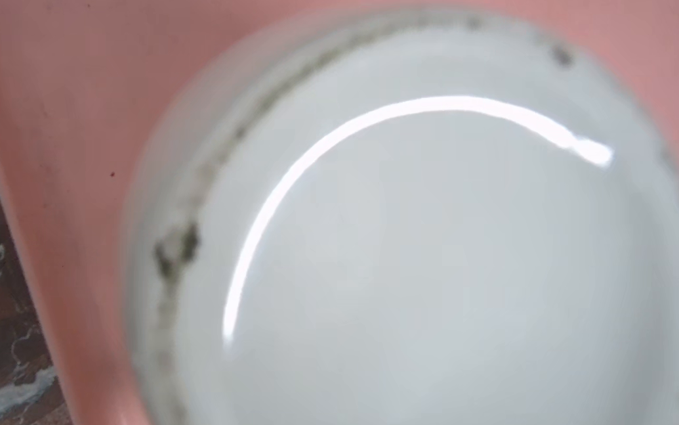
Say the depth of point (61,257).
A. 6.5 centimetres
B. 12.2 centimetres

B

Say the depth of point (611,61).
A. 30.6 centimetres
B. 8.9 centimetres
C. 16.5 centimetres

C

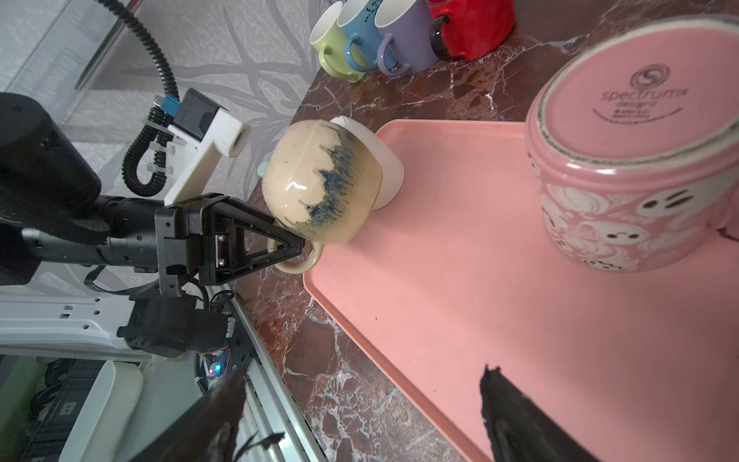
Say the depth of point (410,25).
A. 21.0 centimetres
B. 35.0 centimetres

B

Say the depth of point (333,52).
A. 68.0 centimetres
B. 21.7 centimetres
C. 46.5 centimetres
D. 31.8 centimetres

C

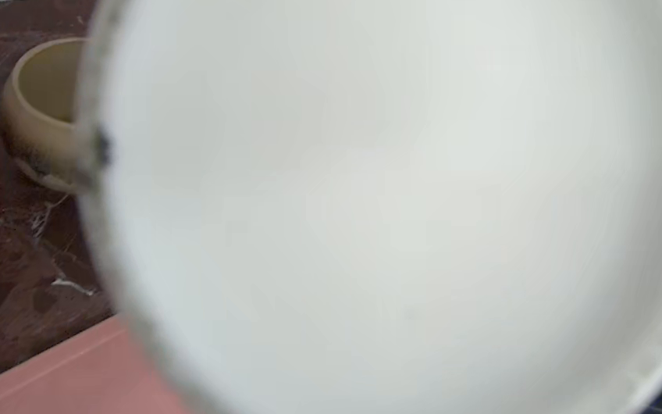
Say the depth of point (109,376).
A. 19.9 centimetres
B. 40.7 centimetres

B

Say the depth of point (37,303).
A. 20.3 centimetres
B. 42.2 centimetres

B

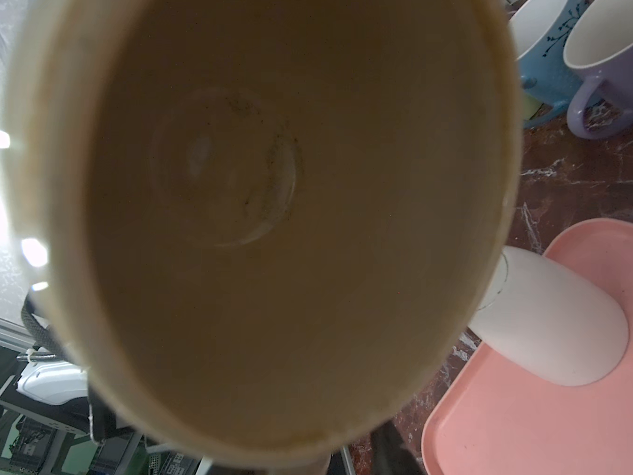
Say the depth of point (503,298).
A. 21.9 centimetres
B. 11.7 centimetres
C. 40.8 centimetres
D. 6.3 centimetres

A

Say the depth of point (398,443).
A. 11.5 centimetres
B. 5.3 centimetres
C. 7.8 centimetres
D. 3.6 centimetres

C

